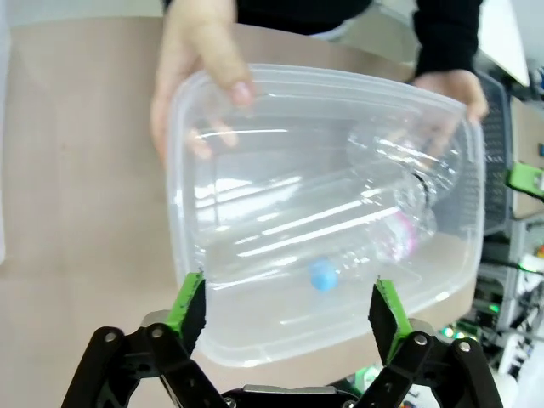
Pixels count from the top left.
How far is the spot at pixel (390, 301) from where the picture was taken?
It's roughly 116 millimetres from the lens.
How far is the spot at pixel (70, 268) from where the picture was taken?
It's roughly 316 millimetres from the lens.
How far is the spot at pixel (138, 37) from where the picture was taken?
It's roughly 327 millimetres from the lens.
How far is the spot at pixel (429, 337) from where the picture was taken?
It's roughly 92 millimetres from the lens.
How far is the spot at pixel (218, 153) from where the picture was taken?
It's roughly 368 millimetres from the lens.
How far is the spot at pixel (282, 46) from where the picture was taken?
It's roughly 410 millimetres from the lens.
